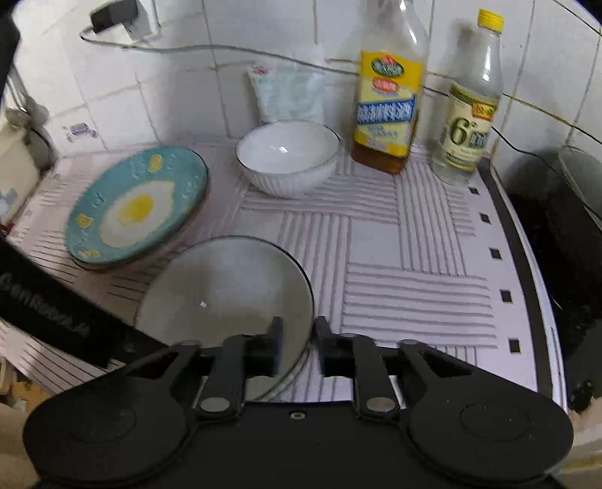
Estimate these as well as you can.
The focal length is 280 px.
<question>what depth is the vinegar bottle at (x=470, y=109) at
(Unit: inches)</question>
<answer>9 in</answer>
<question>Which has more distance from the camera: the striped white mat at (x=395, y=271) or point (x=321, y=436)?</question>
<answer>the striped white mat at (x=395, y=271)</answer>
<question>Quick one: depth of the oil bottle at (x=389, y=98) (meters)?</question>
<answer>0.25 m</answer>
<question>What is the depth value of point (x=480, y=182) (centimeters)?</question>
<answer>33 cm</answer>
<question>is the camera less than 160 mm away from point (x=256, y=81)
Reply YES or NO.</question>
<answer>NO</answer>
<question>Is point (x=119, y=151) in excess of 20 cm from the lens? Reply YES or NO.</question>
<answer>YES</answer>
